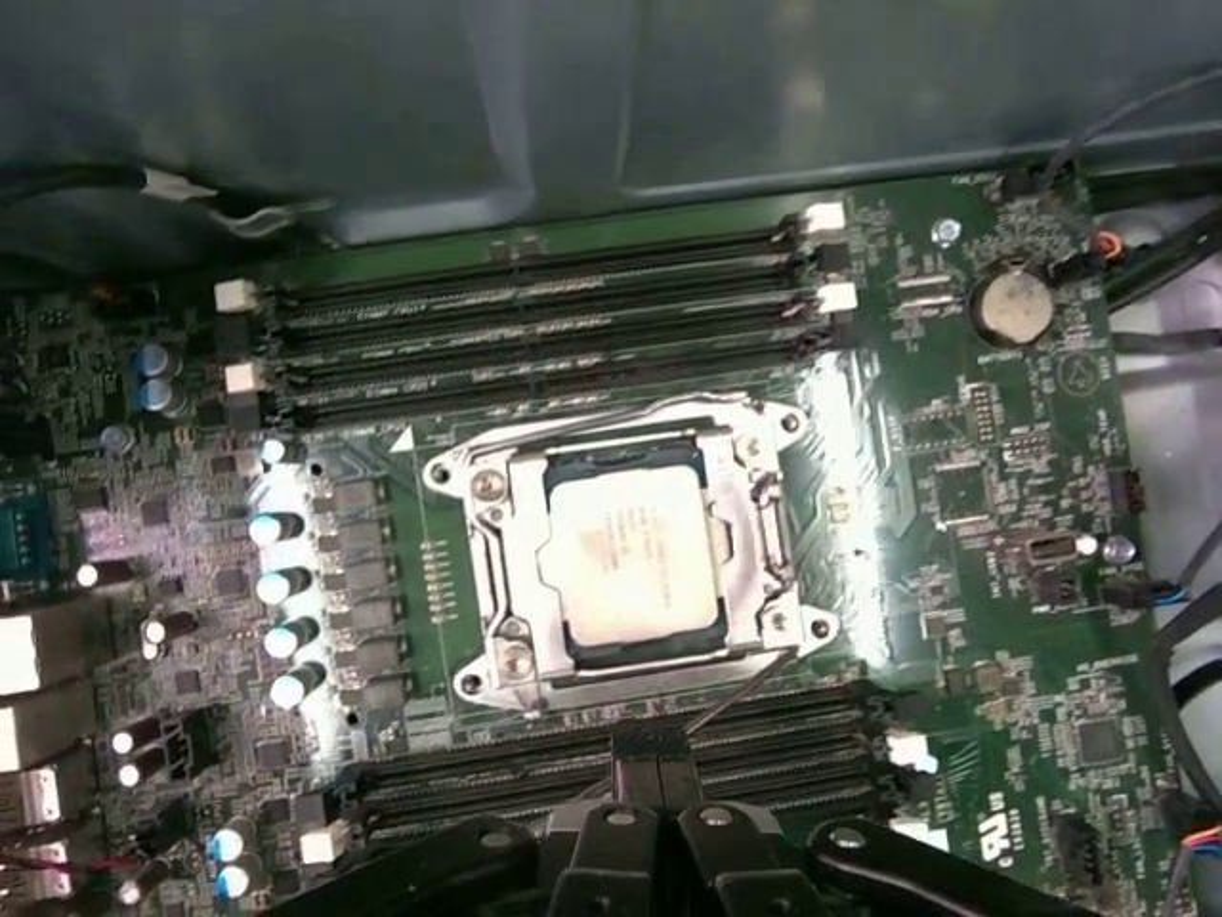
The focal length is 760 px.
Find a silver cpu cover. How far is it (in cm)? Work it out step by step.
Position in the image: (634, 564)
Edges: (476, 576), (784, 529)
Apparent span = √((784 - 476)² + (576 - 529)²) = 312 px
Actual span ≈ 8.1 cm
Distance = focal length · actual span / apparent span = 760 · 8.1 / 312 = 19.7 cm
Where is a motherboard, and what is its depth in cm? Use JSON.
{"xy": [371, 524], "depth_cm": 19.1}
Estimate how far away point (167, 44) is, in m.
0.114
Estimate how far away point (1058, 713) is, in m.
0.208
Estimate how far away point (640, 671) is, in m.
0.198
